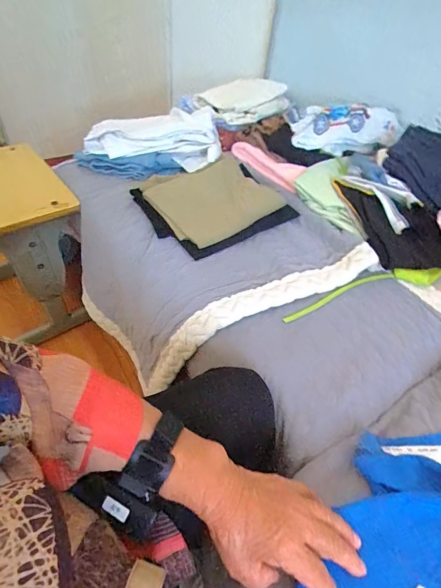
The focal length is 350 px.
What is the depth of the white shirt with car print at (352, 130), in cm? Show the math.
Edge pixels: (291, 132), (400, 126)
Real size ≈ 25.5 cm
Size in the image = √((400 - 291)² + (132 - 126)²) = 109 px
Depth = focal length × real size / size in the image = 350 × 25.5 / 109 = 81.9 cm
